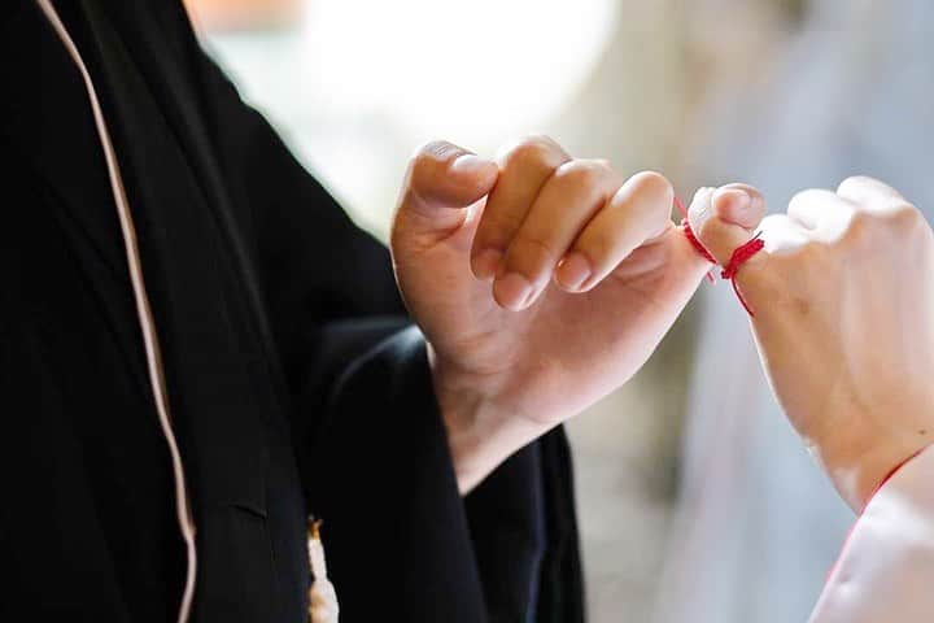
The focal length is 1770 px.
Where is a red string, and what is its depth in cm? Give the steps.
Pixel: (734, 257)
Endpoints: (675, 205), (754, 313)
Span in pixels = √((754 - 675)² + (313 - 205)²) = 134 px
True span ≈ 5.0 cm
Distance = focal length × true span / span in pixels = 1770 × 5.0 / 134 = 66.0 cm
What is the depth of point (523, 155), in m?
0.653
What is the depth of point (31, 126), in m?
0.648
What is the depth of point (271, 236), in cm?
87.9
